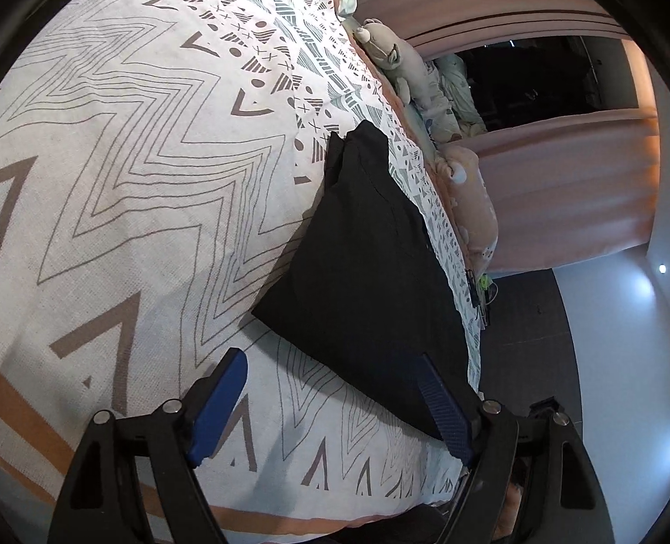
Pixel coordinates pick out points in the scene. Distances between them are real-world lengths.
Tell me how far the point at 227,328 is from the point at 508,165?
179.9cm

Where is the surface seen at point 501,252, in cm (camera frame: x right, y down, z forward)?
(123.7, -15.5, 172.1)

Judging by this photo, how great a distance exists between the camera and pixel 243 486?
0.321 ft

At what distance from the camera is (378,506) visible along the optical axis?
19.5 centimetres

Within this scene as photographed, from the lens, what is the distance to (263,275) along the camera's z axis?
150mm

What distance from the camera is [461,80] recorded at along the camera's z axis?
3.919 feet

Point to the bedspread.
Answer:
[114,184]

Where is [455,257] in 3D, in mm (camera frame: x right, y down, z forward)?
(416, -55, 866)

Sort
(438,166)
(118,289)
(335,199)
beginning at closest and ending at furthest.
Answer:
(118,289) → (335,199) → (438,166)

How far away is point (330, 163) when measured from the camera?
0.259m

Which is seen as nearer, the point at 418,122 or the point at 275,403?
the point at 275,403

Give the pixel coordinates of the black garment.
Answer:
(366, 265)

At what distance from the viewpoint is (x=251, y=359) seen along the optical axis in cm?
13.2

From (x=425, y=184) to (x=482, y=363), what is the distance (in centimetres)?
158.4

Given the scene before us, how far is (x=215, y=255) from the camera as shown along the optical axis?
12.2 cm

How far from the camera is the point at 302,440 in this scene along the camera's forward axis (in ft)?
0.480

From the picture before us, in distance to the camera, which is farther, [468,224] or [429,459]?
[468,224]

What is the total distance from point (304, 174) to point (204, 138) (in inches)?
4.04

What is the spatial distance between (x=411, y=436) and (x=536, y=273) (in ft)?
7.521
